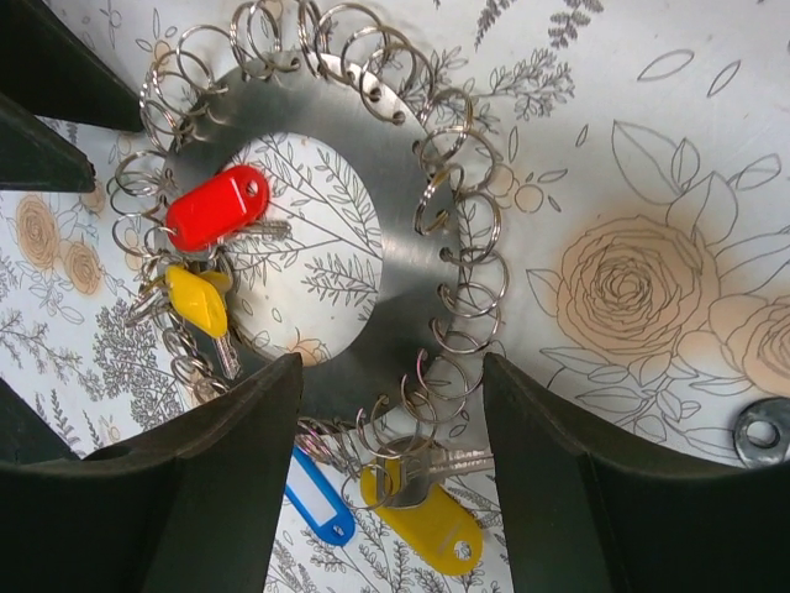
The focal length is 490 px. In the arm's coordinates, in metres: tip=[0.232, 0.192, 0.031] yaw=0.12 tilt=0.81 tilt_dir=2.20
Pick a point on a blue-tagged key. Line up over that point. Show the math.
Blue-tagged key: at (311, 493)
Where the gripper would land: (416, 349)
Gap right in the picture ≈ -0.049 m
Gap up in the picture ≈ -0.069 m
Picture right, in the arm's axes = (cos(yaw), sin(yaw)) = (cos(0.12), sin(0.12)) = (0.993, 0.120)
Picture up, in the arm's axes = (-sin(yaw), cos(yaw)) = (-0.120, 0.993)
Move = gap right * picture right + gap up * picture up = -0.049 * (0.993, 0.120) + (-0.069) * (-0.120, 0.993) = (-0.040, -0.074) m
New position = tip + move = (0.232, 0.192) + (-0.040, -0.074) = (0.192, 0.118) m
Distance to move = sqrt((-0.040)^2 + (-0.074)^2) = 0.084 m
Lined up already (within 0.02 m)? 0.084 >= 0.02, so no
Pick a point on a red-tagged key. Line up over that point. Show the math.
Red-tagged key: at (235, 198)
Where the gripper would land: (416, 349)
Gap right in the picture ≈ -0.072 m
Gap up in the picture ≈ 0.051 m
Picture right, in the arm's axes = (cos(yaw), sin(yaw)) = (cos(0.12), sin(0.12)) = (0.993, 0.120)
Picture up, in the arm's axes = (-sin(yaw), cos(yaw)) = (-0.120, 0.993)
Move = gap right * picture right + gap up * picture up = -0.072 * (0.993, 0.120) + 0.051 * (-0.120, 0.993) = (-0.078, 0.042) m
New position = tip + move = (0.232, 0.192) + (-0.078, 0.042) = (0.154, 0.234) m
Distance to move = sqrt((-0.078)^2 + 0.042^2) = 0.089 m
Lined up already (within 0.02 m)? 0.089 >= 0.02, so no
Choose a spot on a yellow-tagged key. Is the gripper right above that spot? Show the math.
Yellow-tagged key: at (195, 299)
Where the gripper would land: (416, 349)
Gap right in the picture ≈ -0.084 m
Gap up in the picture ≈ 0.014 m
Picture right, in the arm's axes = (cos(yaw), sin(yaw)) = (cos(0.12), sin(0.12)) = (0.993, 0.120)
Picture up, in the arm's axes = (-sin(yaw), cos(yaw)) = (-0.120, 0.993)
Move = gap right * picture right + gap up * picture up = -0.084 * (0.993, 0.120) + 0.014 * (-0.120, 0.993) = (-0.085, 0.004) m
New position = tip + move = (0.232, 0.192) + (-0.085, 0.004) = (0.147, 0.196) m
Distance to move = sqrt((-0.085)^2 + 0.004^2) = 0.085 m
Lined up (within 0.02 m)? 0.085 >= 0.02, so no
